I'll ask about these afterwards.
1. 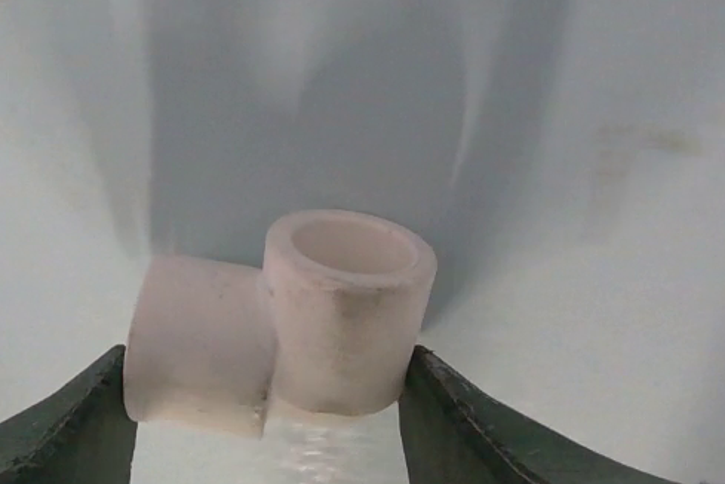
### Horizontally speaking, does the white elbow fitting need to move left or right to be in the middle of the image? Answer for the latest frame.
right

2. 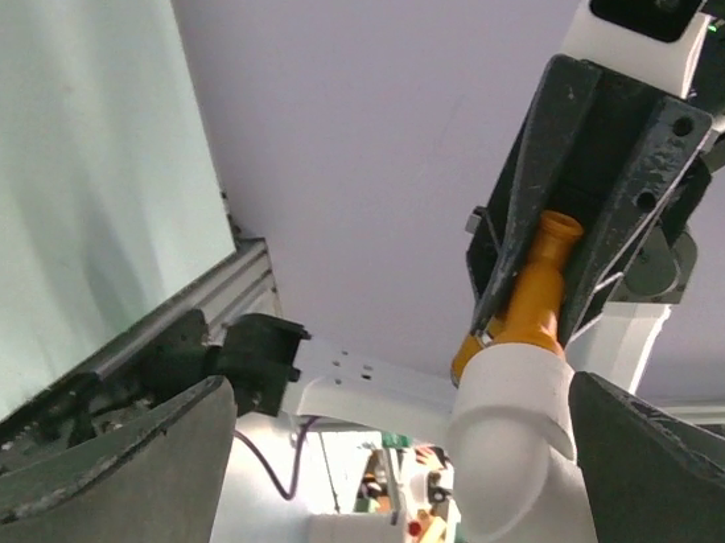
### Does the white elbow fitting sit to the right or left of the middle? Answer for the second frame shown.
right

